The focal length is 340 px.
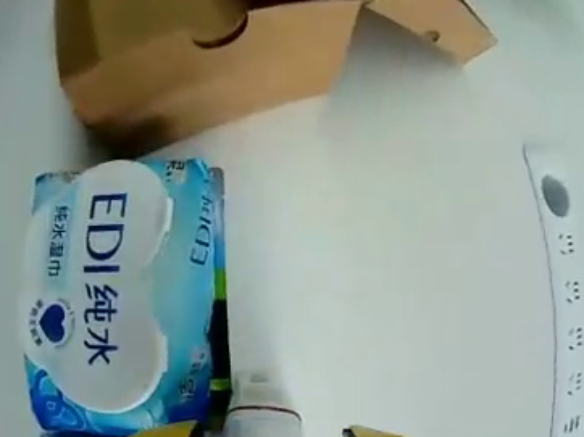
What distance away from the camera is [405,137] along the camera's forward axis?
232mm

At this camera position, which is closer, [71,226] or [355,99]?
[71,226]

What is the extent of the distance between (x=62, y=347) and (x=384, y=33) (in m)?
0.32

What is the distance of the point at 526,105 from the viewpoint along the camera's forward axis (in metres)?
0.27

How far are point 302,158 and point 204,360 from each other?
0.446 ft

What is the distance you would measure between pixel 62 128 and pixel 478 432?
38.0 cm

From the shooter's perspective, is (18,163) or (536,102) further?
(536,102)

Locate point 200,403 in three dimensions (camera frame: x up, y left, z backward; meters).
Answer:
(-0.091, 0.045, -0.145)

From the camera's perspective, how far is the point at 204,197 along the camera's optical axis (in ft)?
0.53

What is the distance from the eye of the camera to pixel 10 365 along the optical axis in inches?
6.18

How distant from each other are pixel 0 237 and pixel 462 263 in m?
0.33

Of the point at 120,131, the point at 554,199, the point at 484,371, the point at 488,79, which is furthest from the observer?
the point at 488,79

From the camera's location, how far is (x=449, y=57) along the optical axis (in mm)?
265

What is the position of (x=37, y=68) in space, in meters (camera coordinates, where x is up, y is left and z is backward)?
(0.147, 0.221, -0.221)

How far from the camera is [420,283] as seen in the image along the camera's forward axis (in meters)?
0.20

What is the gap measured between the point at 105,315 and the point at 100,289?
0.036 feet

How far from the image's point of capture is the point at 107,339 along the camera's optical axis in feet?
0.37

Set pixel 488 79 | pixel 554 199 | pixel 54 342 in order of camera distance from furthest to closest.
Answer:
pixel 488 79, pixel 554 199, pixel 54 342

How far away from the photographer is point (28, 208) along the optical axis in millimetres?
188

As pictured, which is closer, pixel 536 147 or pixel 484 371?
pixel 484 371

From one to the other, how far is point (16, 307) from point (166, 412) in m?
0.14

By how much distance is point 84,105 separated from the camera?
137 millimetres

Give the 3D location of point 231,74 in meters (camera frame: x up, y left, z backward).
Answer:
(0.079, 0.031, -0.172)
